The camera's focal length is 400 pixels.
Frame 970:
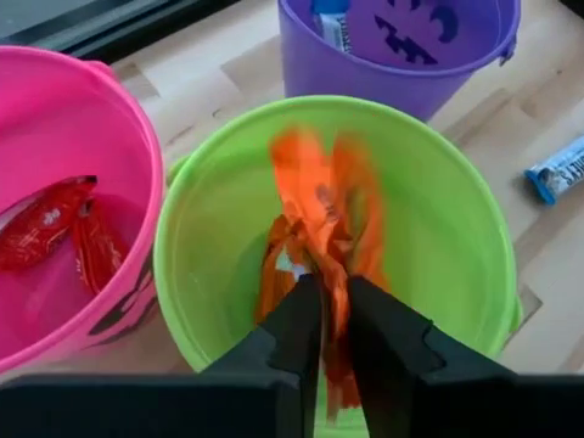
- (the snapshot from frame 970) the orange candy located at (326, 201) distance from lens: 10.8 centimetres
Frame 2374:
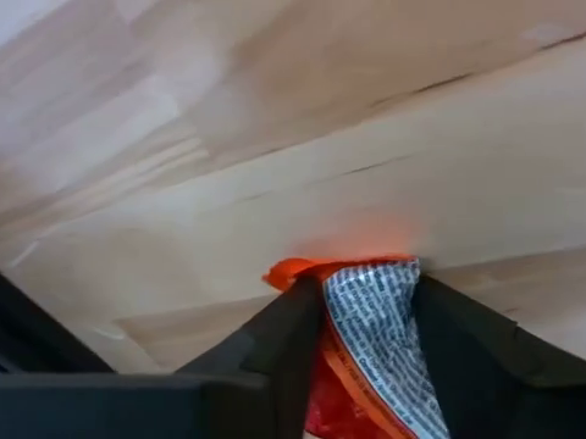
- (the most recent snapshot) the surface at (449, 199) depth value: 8.9 centimetres
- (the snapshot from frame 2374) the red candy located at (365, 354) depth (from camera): 9.8 centimetres
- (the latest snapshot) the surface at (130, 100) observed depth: 9.6 centimetres
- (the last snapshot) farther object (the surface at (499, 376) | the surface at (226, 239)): the surface at (226, 239)
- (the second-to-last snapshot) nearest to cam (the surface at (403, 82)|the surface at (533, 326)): the surface at (403, 82)
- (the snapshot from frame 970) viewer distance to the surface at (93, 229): 24.6 centimetres
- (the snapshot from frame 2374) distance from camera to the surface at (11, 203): 13.3 centimetres
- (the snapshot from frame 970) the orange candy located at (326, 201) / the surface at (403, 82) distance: 12.4 centimetres
